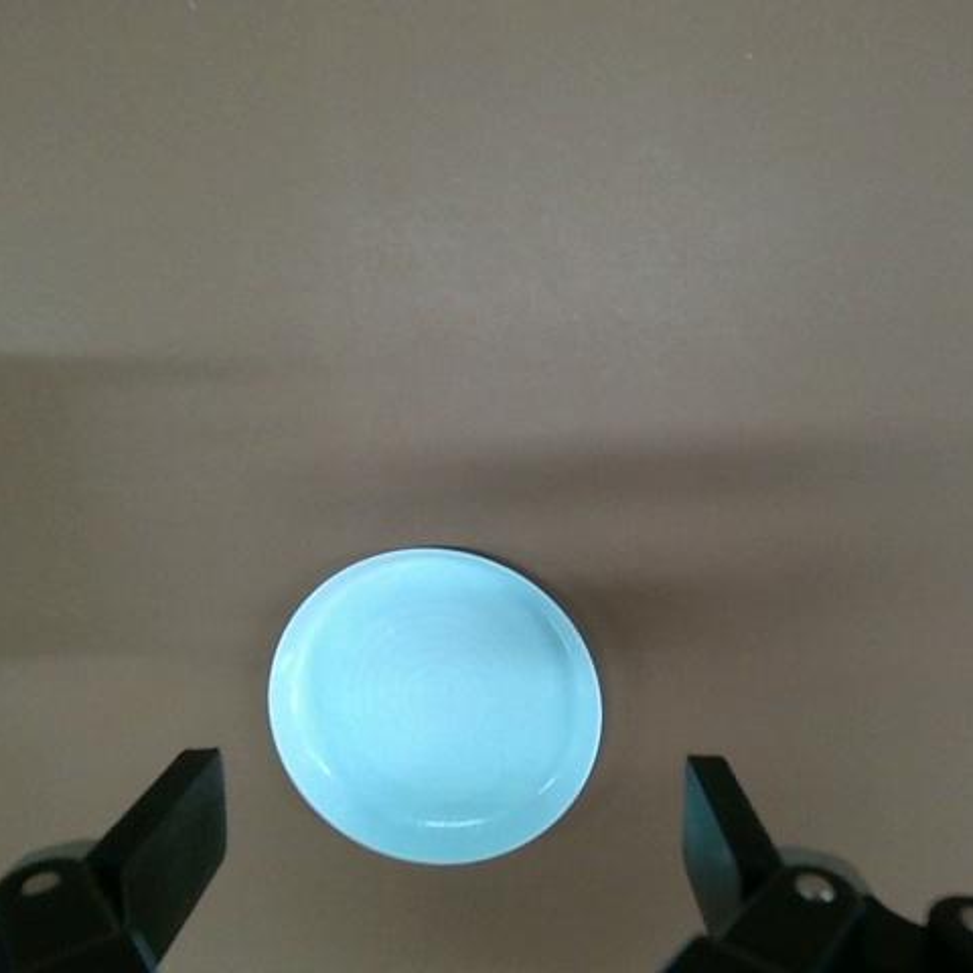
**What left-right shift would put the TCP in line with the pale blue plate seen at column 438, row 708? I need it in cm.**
2.9 to the left

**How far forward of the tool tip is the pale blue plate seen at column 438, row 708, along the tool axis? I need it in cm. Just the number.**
27.3

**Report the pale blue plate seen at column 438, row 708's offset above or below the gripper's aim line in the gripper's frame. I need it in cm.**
9.7 down

